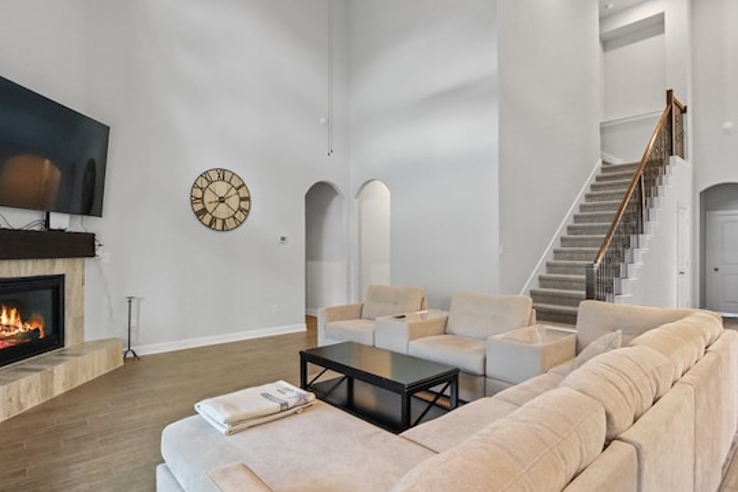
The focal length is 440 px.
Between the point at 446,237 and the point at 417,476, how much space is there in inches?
208

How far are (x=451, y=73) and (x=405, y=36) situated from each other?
1.16m

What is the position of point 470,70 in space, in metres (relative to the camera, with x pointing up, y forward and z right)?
(2.29, 5.82, 1.32)

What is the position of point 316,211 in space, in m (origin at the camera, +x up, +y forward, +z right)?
(0.65, 8.10, -0.99)

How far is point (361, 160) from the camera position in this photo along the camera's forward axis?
7229 millimetres

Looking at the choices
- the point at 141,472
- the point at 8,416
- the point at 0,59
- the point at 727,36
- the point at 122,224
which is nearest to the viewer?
the point at 141,472

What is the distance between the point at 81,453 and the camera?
8.59ft

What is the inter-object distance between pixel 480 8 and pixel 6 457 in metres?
6.49

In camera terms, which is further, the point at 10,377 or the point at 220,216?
the point at 220,216

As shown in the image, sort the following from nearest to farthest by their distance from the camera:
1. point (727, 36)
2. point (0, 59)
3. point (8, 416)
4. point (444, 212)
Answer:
point (8, 416) < point (0, 59) < point (444, 212) < point (727, 36)

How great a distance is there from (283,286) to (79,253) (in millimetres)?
2758

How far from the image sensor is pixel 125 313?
486 cm

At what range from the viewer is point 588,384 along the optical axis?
57.6 inches

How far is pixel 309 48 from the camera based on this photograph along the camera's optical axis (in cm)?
684

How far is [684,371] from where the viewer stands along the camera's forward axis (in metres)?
2.05

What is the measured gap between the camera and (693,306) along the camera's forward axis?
8266 millimetres

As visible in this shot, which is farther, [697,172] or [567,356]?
[697,172]

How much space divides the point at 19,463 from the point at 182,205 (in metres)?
3.45

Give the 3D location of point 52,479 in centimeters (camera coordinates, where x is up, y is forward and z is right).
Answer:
(-130, 232, -176)

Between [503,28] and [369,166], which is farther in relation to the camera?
[369,166]

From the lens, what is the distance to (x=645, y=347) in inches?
75.7

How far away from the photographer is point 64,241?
4.12m

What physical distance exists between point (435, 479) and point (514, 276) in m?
5.20
